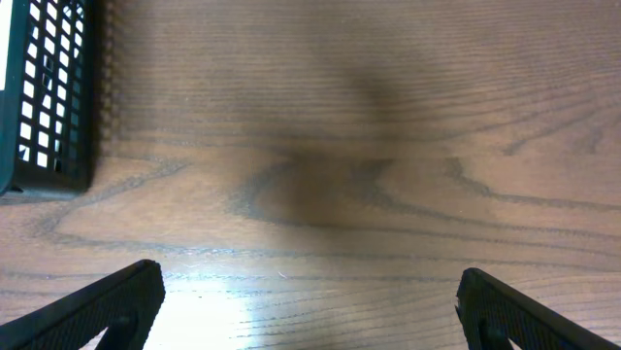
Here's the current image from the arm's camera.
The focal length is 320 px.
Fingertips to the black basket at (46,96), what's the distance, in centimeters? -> Measured at the fingertips, my distance to the black basket at (46,96) is 19.7 cm.
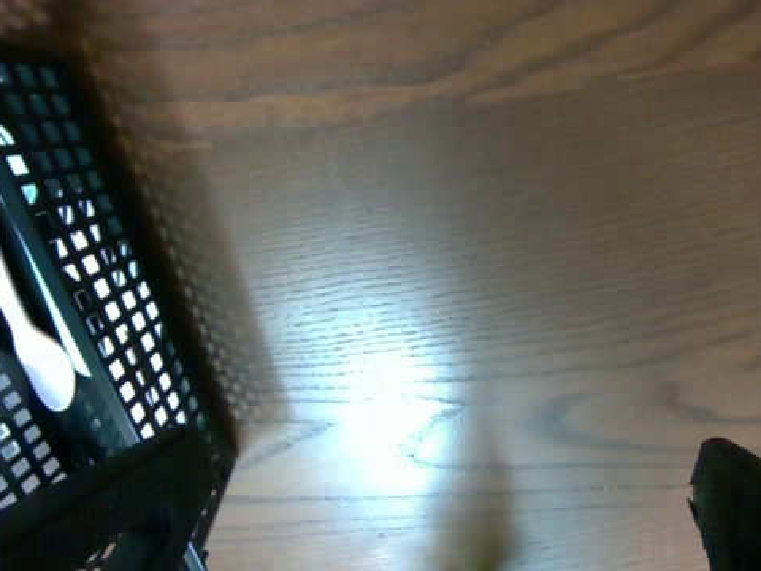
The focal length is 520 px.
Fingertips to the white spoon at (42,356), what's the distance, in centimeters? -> Measured at the fingertips, my distance to the white spoon at (42,356) is 31.8 cm.
